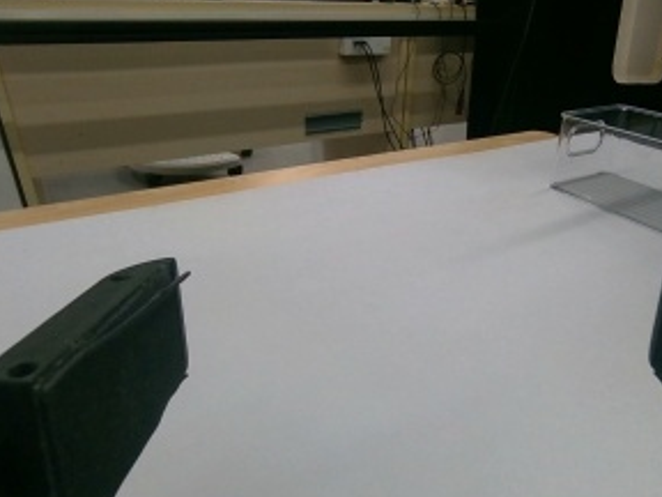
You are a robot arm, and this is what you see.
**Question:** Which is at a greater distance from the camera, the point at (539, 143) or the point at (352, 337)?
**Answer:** Given the point at (539, 143) and the point at (352, 337), the farther one from the lens is the point at (539, 143).

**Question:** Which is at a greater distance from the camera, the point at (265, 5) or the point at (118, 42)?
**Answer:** Given the point at (265, 5) and the point at (118, 42), the farther one from the lens is the point at (265, 5).

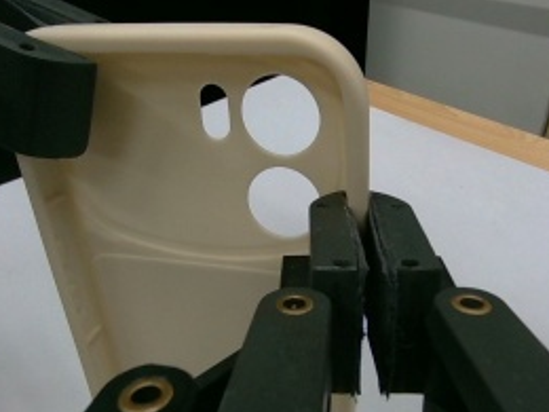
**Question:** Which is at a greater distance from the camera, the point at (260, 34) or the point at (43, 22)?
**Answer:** Given the point at (260, 34) and the point at (43, 22), the farther one from the lens is the point at (43, 22).

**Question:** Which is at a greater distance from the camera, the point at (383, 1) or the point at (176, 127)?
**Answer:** Given the point at (383, 1) and the point at (176, 127), the farther one from the lens is the point at (383, 1).

